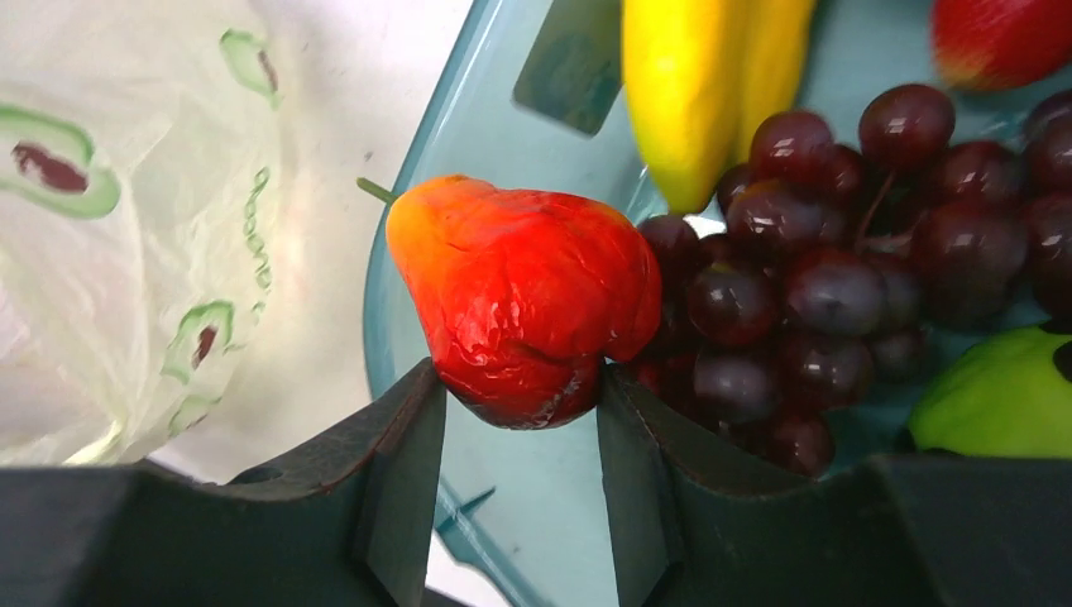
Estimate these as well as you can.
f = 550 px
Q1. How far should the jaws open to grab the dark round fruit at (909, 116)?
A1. 1.9 cm.

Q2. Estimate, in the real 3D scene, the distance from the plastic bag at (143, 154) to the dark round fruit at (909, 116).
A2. 24.8 cm.

